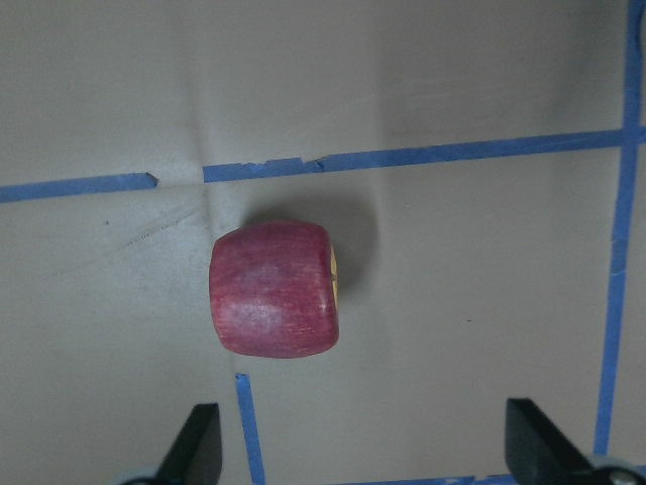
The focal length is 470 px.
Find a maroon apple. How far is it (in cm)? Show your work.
Location: (273, 275)
Opposite edges: (270, 222), (275, 357)
Size in the image = √((275 - 270)² + (357 - 222)²) = 135 px
Actual size ≈ 7.1 cm
Depth = focal length × actual size / size in the image = 470 × 7.1 / 135 = 24.7 cm
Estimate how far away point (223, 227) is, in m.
0.287
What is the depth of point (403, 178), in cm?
27.6
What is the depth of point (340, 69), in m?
0.259
